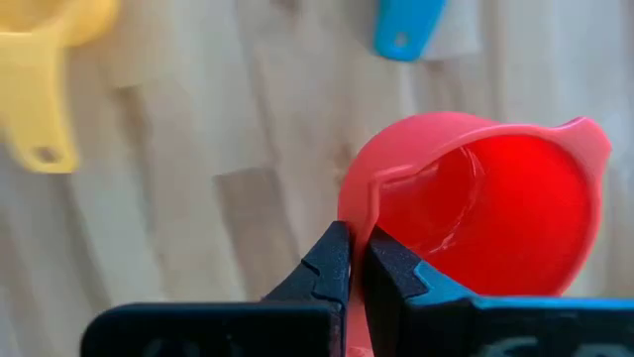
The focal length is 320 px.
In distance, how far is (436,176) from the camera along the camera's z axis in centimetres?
14.1

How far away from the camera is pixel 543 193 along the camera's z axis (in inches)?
4.60

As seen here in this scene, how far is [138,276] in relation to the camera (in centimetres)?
21.1

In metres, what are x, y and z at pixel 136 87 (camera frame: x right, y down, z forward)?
(-0.112, -0.055, 0.191)

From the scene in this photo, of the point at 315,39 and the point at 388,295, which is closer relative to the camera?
the point at 388,295

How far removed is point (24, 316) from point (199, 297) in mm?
117

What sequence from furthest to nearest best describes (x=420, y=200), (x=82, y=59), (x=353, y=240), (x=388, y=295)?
(x=82, y=59)
(x=420, y=200)
(x=353, y=240)
(x=388, y=295)

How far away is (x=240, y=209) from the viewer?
0.675 ft

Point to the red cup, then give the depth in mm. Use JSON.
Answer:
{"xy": [495, 202], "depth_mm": 131}

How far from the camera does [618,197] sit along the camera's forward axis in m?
0.212

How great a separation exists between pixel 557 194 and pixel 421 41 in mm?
114

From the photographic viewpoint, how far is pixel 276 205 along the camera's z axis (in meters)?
0.206

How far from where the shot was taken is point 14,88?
0.153 m

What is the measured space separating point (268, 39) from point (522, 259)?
0.559 ft

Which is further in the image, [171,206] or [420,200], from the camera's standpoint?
[171,206]

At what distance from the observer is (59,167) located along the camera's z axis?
17.1 cm

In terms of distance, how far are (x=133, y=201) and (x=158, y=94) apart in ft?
0.227

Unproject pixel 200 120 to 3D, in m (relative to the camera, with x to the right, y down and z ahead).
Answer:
(-0.075, -0.036, 0.195)
